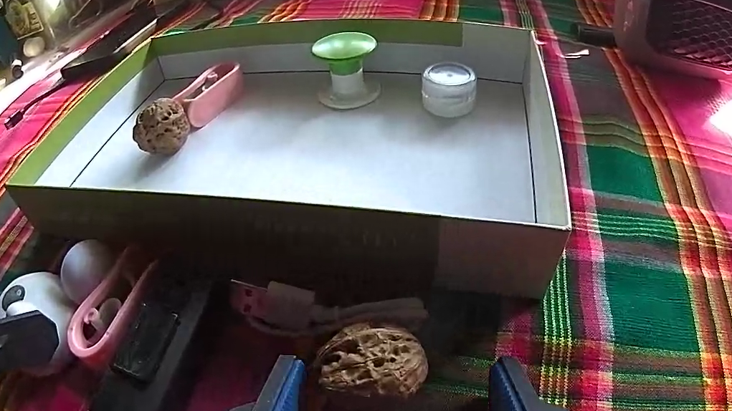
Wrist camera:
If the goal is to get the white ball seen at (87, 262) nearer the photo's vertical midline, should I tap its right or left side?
left
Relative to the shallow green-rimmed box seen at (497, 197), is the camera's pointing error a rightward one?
no
